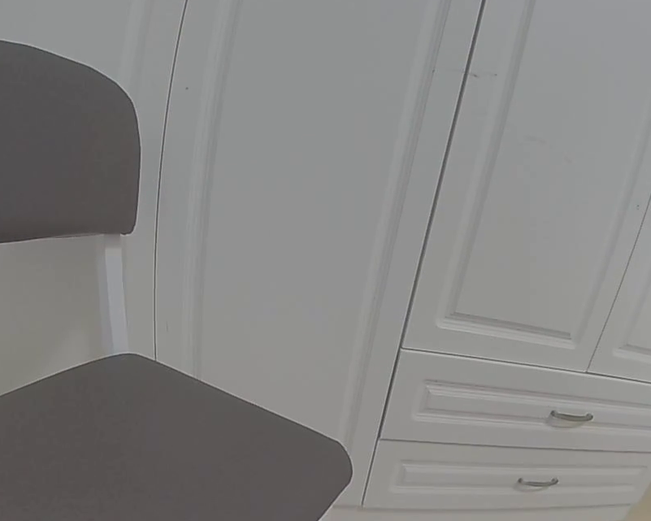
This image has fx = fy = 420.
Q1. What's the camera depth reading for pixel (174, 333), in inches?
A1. 26.0 inches

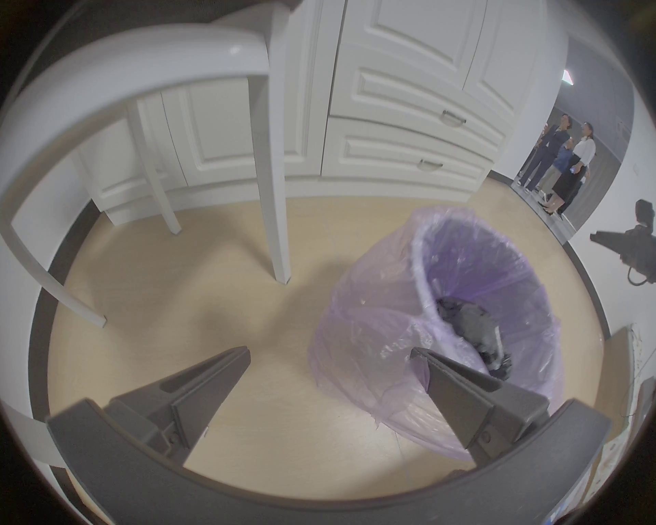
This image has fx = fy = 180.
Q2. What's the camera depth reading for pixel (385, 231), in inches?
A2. 20.5 inches

